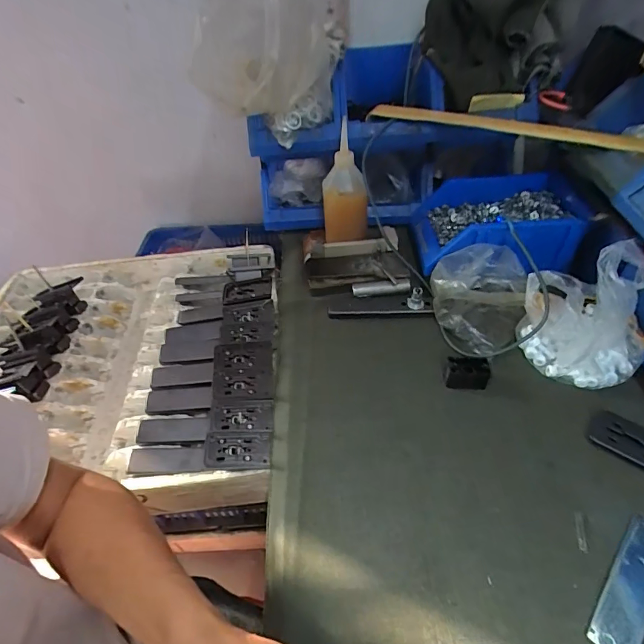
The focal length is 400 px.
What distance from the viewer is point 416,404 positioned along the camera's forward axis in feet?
1.690

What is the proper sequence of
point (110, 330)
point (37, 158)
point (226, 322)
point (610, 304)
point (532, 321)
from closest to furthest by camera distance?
point (610, 304) → point (532, 321) → point (226, 322) → point (110, 330) → point (37, 158)

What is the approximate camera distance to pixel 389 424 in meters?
0.494

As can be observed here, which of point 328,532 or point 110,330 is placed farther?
point 110,330

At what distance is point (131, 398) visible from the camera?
60.4 centimetres

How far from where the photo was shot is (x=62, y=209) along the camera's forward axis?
133.2 centimetres

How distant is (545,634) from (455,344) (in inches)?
13.47

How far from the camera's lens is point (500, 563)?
386 millimetres

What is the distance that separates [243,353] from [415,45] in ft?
2.082

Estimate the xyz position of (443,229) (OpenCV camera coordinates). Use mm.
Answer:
(215, -163, 703)

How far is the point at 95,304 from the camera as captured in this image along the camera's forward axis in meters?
0.756

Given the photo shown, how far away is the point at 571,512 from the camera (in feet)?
1.359

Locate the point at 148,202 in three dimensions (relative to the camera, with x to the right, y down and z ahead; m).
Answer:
(-0.521, -0.359, 1.200)

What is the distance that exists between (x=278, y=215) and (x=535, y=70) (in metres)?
0.471

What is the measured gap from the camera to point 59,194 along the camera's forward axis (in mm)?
1293

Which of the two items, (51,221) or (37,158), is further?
(51,221)

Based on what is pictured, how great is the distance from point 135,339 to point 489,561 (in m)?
0.664

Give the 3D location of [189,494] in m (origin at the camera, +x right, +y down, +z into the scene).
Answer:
(-0.171, 0.223, 0.516)

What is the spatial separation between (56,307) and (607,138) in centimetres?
89.6

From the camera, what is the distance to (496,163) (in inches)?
30.28

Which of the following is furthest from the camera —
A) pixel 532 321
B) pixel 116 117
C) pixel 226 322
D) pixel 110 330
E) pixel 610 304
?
pixel 116 117

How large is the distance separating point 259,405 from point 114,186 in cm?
97.7

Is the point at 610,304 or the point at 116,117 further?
the point at 116,117
